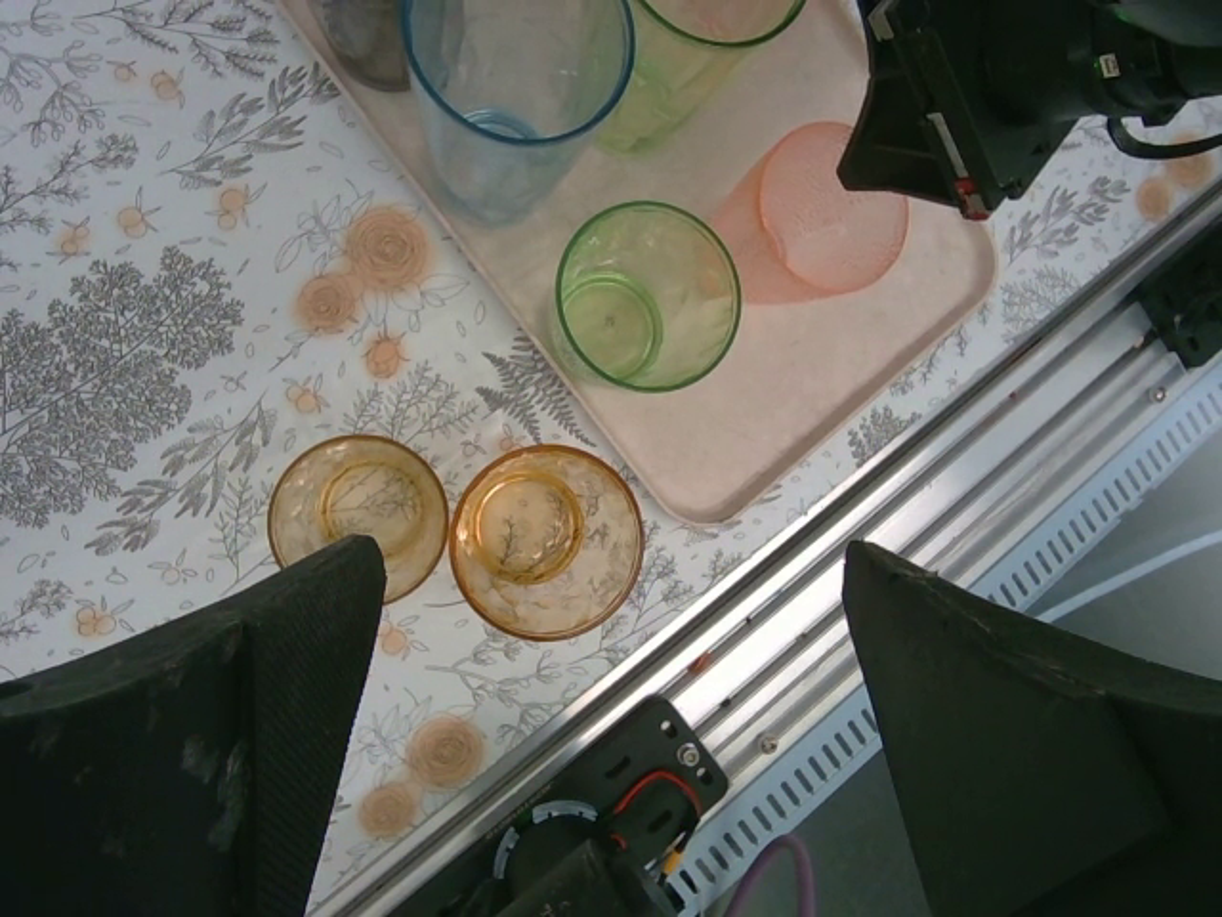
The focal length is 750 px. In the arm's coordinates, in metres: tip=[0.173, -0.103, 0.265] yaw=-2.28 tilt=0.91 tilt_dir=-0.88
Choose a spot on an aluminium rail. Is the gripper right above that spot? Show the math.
Aluminium rail: pixel (898, 518)
Going straight down, the gripper lands at: (511, 506)
Offset right in the picture ≈ 0.236 m
Offset up in the picture ≈ -0.008 m
Picture right, in the arm's axes = (cos(yaw), sin(yaw)) = (cos(-2.28), sin(-2.28)) = (-0.651, -0.759)
Picture up, in the arm's axes = (-sin(yaw), cos(yaw)) = (0.759, -0.651)
Move = offset right · picture right + offset up · picture up = 0.236 · (-0.651, -0.759) + (-0.008) · (0.759, -0.651) = (-0.160, -0.174) m
Target = tip + move = (0.173, -0.103) + (-0.160, -0.174) = (0.013, -0.277) m
Length of the move = √((-0.160)² + (-0.174)²) = 0.236 m
Lined up (within 0.02 m)? 0.236 ≥ 0.02, so no
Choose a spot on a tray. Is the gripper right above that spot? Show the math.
Tray: pixel (821, 365)
Going straight down, the gripper lands at: (511, 506)
Offset right in the picture ≈ 0.181 m
Offset up in the picture ≈ 0.082 m
Picture right, in the arm's axes = (cos(yaw), sin(yaw)) = (cos(-2.28), sin(-2.28)) = (-0.651, -0.759)
Picture up, in the arm's axes = (-sin(yaw), cos(yaw)) = (0.759, -0.651)
Move = offset right · picture right + offset up · picture up = 0.181 · (-0.651, -0.759) + 0.082 · (0.759, -0.651) = (-0.056, -0.191) m
Target = tip + move = (0.173, -0.103) + (-0.056, -0.191) = (0.117, -0.294) m
Length of the move = √((-0.056)² + (-0.191)²) = 0.199 m
Lined up (within 0.02 m)? 0.199 ≥ 0.02, so no
